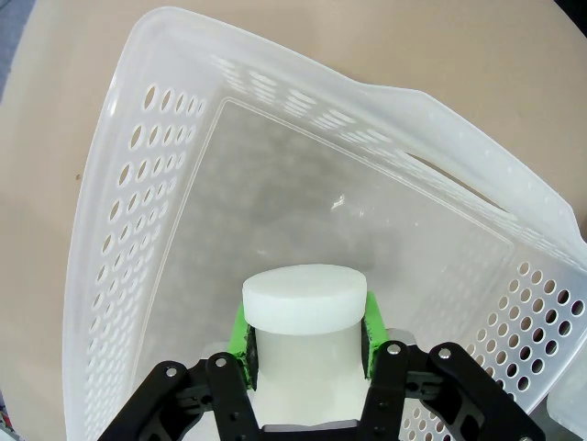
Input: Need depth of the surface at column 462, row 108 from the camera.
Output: 14.3 cm
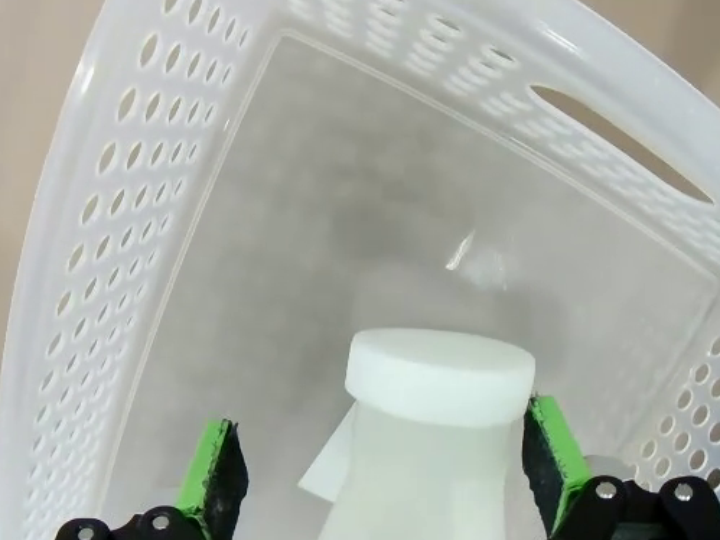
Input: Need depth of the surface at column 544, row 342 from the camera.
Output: 17.4 cm
